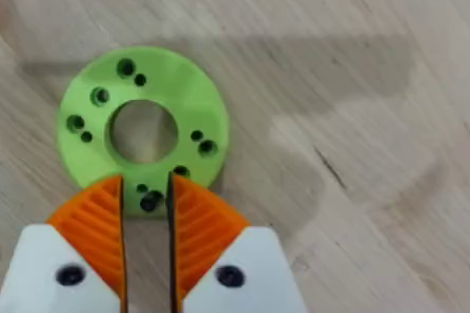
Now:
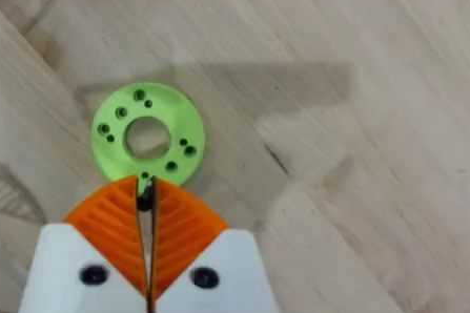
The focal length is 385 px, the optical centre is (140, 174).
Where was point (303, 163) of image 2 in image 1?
[370, 174]
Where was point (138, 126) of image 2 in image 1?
[126, 117]
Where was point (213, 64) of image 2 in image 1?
[241, 26]
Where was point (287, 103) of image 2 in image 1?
[350, 85]
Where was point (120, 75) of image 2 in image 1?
[99, 42]
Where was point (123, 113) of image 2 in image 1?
[103, 98]
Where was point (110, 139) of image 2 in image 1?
[87, 137]
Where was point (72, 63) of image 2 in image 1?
[28, 25]
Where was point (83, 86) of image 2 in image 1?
[46, 60]
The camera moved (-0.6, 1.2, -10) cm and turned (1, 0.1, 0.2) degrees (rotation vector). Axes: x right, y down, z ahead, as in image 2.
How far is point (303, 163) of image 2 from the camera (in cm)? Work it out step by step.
In image 1: (370, 174)
Lens distortion: small
Corrected for the turn = (370, 174) rotated by (-1, -0.1, -0.2) degrees = (369, 180)
Parallax in x = 369 − 303 = 66 px
Pixels from centre = 369 − 140 = 229 px
Depth = (focal length × move right − pixels from centre × move ahead) ÷ parallax = (385 × (-0.6) − 229 × (-10)) ÷ 66 = (-231 − (-2290)) ÷ 66 = 2059 ÷ 66 = 31.2 cm
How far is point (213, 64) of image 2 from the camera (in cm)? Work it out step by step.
In image 1: (241, 26)
Lens distortion: small
Corrected for the turn = (241, 26) rotated by (-1, -0.1, -0.2) degrees = (239, 33)
Parallax in y = 33 − 64 = -31 px
Pixels from centre = 33 − 174 = -141 px
Depth = (focal length × move down − pixels from centre × move ahead) ÷ parallax = (385 × 1.2 − (-141) × (-10)) ÷ (-31) = (462 − 1410) ÷ (-31) = -948 ÷ (-31) = 30.6 cm
